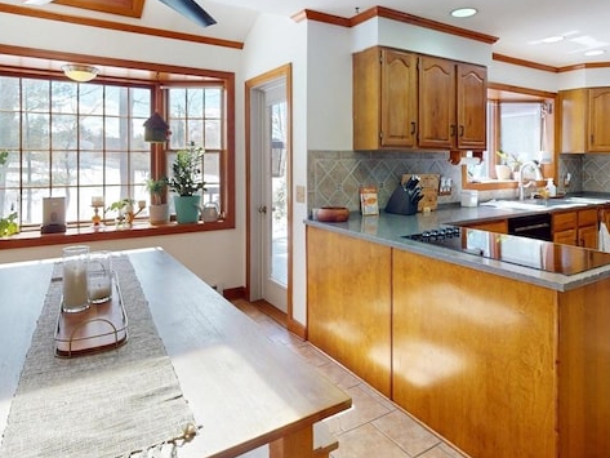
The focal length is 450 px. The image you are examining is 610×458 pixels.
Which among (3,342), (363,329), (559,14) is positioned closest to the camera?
(3,342)

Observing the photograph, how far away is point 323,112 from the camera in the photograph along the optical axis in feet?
10.9

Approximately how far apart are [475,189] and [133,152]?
3400 mm

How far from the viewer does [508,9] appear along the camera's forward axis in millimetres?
3234

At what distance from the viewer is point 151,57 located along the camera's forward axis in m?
3.82

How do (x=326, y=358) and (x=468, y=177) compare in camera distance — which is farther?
(x=468, y=177)

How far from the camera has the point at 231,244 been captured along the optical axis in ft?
14.3

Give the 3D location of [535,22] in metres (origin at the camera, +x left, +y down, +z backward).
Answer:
(-1.80, -1.61, -3.54)

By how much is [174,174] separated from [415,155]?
2183 mm

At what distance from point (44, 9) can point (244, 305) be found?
9.50 ft

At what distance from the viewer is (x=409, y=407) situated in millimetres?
2430

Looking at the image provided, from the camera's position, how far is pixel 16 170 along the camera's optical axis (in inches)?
145

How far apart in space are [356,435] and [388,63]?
247cm

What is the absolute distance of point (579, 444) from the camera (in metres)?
1.79

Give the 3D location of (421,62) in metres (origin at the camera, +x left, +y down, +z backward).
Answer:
(-0.88, -1.27, -3.44)

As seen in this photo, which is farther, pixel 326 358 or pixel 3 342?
pixel 326 358

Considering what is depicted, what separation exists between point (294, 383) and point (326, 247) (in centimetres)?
208

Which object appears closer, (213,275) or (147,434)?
(147,434)

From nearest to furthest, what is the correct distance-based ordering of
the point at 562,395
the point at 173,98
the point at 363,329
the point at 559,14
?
1. the point at 562,395
2. the point at 363,329
3. the point at 559,14
4. the point at 173,98

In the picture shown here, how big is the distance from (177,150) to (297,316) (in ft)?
6.47

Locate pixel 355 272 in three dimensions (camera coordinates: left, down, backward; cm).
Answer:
(-32, 28, -284)

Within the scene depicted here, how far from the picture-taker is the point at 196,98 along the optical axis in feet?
14.1

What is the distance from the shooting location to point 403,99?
336 centimetres
